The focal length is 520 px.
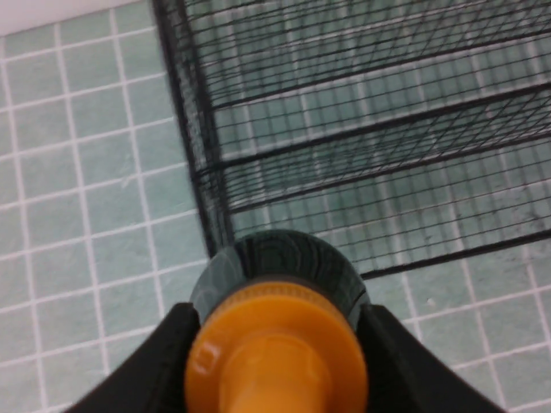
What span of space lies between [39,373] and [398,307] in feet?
0.913

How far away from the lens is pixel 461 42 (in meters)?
0.438

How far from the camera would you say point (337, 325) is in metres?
0.086

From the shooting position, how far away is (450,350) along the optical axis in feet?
1.297

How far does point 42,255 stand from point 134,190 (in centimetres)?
8.8

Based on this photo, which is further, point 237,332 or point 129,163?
point 129,163

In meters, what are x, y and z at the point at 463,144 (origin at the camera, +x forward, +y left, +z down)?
(0.423, -0.152, -0.050)

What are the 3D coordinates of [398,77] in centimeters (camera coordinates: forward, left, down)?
(43.4, -10.2, -10.7)

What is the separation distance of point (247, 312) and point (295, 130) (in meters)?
0.351

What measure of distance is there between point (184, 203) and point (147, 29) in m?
0.152

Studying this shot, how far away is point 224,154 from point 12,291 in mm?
198

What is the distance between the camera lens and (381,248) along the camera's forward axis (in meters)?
0.409

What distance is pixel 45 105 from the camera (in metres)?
0.428

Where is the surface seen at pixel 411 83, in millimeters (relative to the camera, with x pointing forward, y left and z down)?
(434, -113, -102)

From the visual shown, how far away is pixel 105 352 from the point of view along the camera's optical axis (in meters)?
0.395

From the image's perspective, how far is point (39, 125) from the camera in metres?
0.425

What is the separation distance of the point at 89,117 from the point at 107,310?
0.518 ft

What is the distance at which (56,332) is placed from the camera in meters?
0.397

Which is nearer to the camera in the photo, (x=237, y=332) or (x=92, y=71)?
(x=237, y=332)

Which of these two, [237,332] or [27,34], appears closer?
[237,332]

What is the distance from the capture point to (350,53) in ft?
1.428
